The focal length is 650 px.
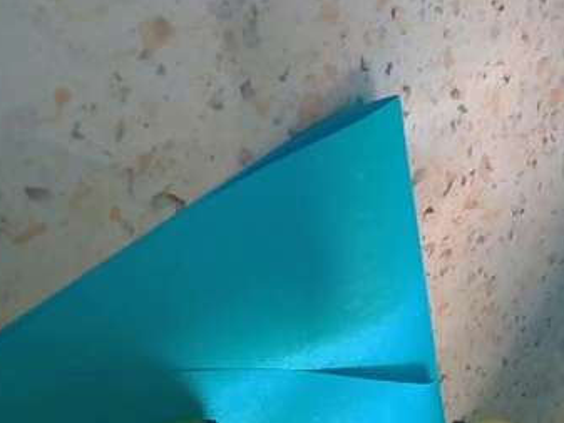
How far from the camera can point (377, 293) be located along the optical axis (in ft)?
0.352

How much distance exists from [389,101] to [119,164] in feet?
0.136

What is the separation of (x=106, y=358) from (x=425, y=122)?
6.0cm

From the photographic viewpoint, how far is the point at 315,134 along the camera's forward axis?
0.088 m

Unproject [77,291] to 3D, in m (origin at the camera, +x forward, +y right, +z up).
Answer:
(0.073, -0.022, -0.009)

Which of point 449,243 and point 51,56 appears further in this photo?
point 449,243

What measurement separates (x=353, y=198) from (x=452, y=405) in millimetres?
70

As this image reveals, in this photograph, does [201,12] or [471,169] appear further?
[471,169]

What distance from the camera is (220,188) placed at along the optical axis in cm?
8.1

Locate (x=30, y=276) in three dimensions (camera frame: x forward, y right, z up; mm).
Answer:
(70, -26, -7)

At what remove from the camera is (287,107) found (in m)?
0.084

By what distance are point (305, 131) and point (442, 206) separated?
38 millimetres

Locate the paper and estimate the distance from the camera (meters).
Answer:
(290, 291), 0.094 meters

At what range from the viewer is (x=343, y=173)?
9.3 centimetres

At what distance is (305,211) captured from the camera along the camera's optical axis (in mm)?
91

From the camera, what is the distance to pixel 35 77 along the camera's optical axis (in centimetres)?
6.3

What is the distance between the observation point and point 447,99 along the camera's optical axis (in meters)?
0.105

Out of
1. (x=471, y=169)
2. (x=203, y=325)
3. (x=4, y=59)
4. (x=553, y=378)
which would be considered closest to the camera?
(x=4, y=59)
